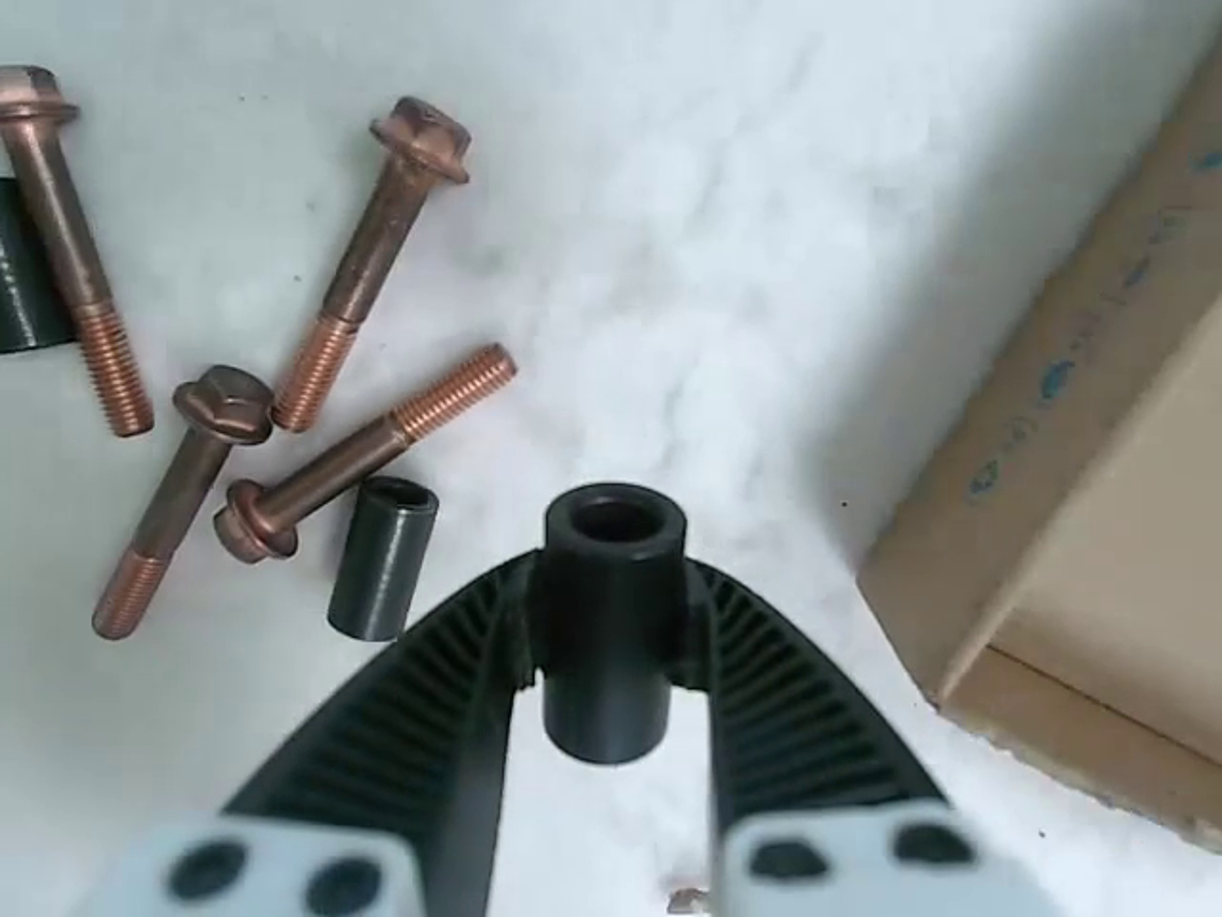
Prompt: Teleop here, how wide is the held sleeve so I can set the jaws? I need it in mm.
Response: 20 mm.

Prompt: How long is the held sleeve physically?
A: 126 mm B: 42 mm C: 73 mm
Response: B

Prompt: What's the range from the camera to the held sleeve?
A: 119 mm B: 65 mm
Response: A

